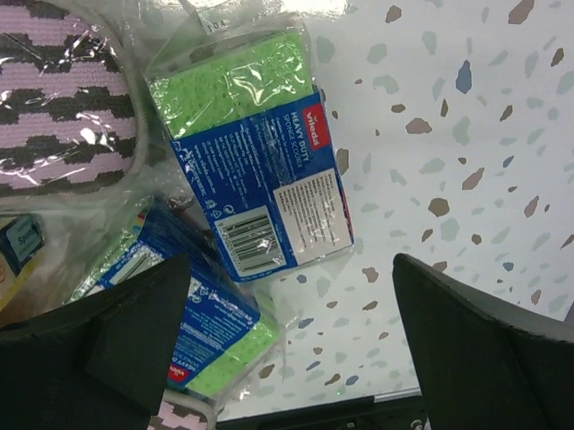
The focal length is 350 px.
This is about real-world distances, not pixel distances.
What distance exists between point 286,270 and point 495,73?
203 mm

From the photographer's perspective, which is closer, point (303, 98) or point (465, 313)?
point (465, 313)

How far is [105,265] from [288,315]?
0.167m

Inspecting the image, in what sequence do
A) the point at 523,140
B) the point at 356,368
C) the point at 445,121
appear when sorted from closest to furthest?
1. the point at 445,121
2. the point at 523,140
3. the point at 356,368

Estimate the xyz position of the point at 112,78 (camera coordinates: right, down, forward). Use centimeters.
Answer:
(-8.0, -6.2, 15.3)

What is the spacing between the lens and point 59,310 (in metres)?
0.088

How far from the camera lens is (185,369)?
0.745ft

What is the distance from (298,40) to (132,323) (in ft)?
0.433

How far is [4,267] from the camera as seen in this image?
185 millimetres

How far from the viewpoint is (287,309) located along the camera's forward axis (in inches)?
11.98

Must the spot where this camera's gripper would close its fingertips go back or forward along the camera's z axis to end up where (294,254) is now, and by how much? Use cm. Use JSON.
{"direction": "forward", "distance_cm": 5.1}

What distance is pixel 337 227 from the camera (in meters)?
0.199

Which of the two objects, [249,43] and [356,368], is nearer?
[249,43]

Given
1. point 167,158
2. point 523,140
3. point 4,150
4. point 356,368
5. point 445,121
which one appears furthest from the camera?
point 356,368

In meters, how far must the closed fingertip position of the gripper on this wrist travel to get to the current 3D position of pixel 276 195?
0.045

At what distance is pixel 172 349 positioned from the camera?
5.10 inches

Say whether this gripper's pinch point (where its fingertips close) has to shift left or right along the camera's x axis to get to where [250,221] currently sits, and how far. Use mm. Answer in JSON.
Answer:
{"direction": "left", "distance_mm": 21}

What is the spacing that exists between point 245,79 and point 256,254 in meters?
0.091

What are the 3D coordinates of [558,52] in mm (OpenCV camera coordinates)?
(189, -120, 250)

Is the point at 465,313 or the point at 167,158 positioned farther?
the point at 167,158

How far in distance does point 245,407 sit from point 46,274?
0.222 m

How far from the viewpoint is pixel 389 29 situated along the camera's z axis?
0.219 metres

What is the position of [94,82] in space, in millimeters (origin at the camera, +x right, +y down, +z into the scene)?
(-86, -59, 150)

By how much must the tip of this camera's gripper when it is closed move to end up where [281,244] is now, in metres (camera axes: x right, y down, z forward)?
(-0.006, -0.005, 0.046)

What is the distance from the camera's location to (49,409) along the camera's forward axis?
0.219ft

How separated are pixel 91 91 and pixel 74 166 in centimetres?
3.7

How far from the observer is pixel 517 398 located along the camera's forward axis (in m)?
0.067
